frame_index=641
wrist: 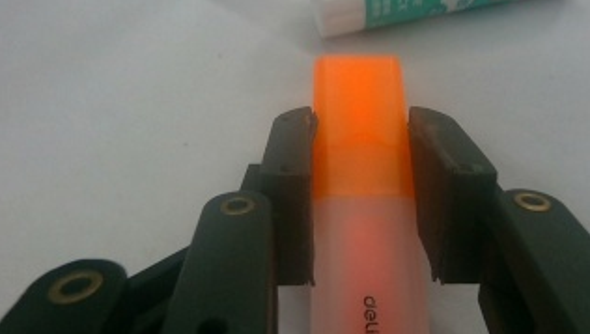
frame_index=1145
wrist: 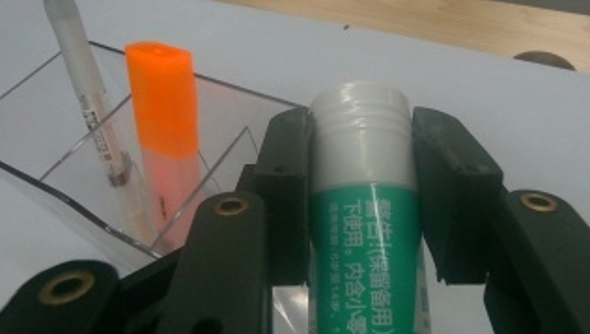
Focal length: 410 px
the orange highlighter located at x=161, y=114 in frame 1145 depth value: 151 millimeters
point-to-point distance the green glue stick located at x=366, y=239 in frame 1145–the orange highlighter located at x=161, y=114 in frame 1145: 98 millimeters
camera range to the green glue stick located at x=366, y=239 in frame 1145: 84 millimeters
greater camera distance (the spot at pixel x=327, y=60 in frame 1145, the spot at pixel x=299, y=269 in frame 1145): The spot at pixel x=327, y=60 in frame 1145
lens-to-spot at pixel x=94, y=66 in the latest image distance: 175 millimeters
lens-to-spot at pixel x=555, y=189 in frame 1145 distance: 211 millimeters
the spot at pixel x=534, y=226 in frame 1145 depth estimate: 63 millimeters
